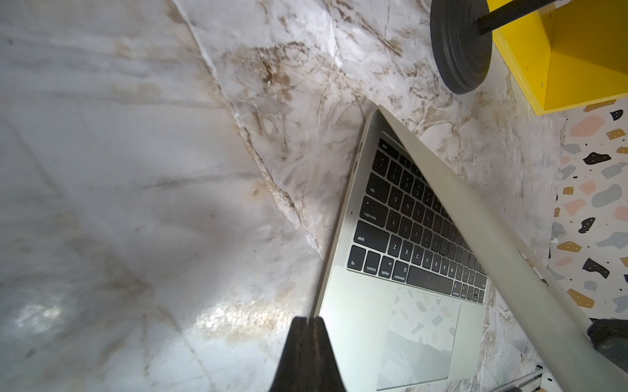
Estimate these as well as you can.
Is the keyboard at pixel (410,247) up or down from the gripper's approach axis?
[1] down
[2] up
[1] down

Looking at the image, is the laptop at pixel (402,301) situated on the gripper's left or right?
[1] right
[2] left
[1] right

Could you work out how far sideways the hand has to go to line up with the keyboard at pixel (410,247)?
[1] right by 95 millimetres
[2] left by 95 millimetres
[1] right by 95 millimetres

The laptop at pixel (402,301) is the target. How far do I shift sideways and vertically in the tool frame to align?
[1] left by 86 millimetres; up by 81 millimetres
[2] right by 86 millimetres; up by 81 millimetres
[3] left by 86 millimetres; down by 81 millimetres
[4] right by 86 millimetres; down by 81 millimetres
[4] right by 86 millimetres; down by 81 millimetres

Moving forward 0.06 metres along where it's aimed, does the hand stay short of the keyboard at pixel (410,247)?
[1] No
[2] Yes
[2] Yes

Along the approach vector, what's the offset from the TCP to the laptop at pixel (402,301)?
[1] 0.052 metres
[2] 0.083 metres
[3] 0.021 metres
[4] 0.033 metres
[2] 0.083 metres

